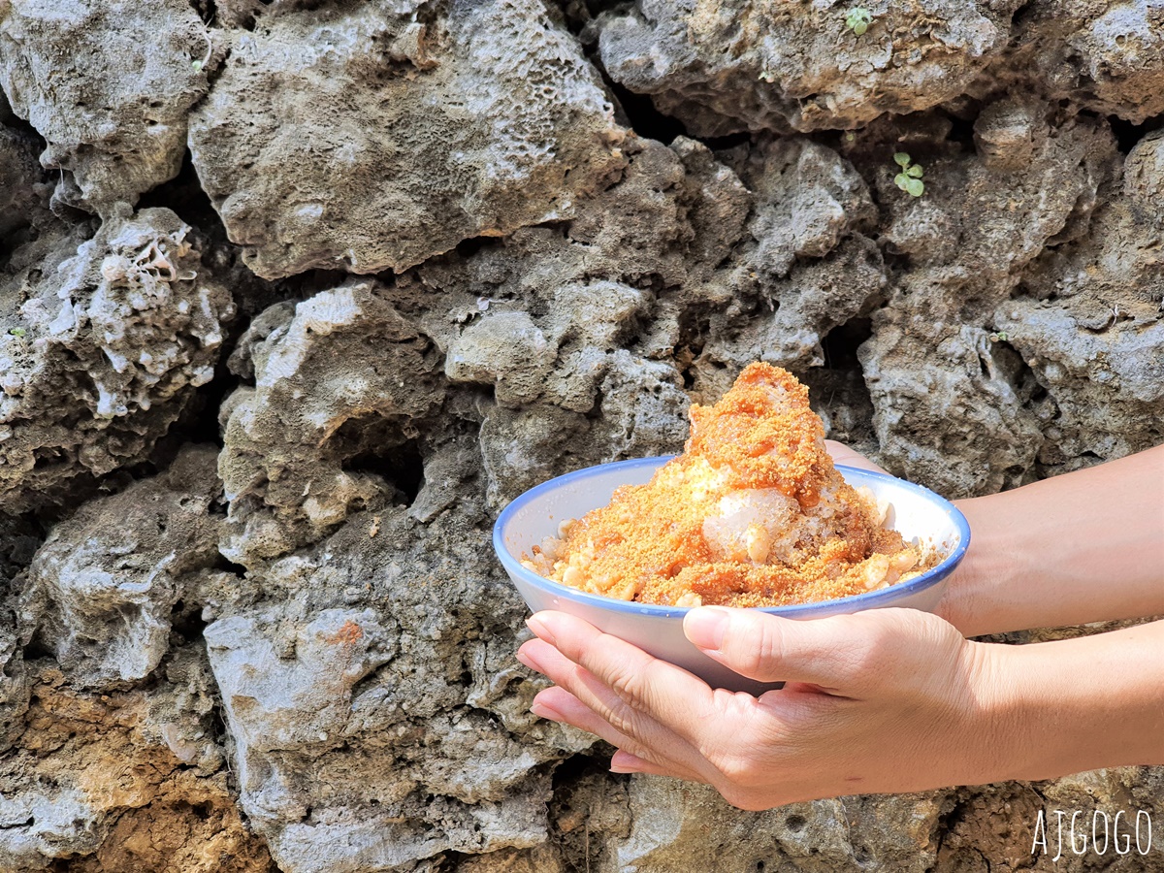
the dessert in bowl at (727, 529) max extent: 0.161 m
distance from camera to the dessert in bowl at (727, 529): 0.454 m
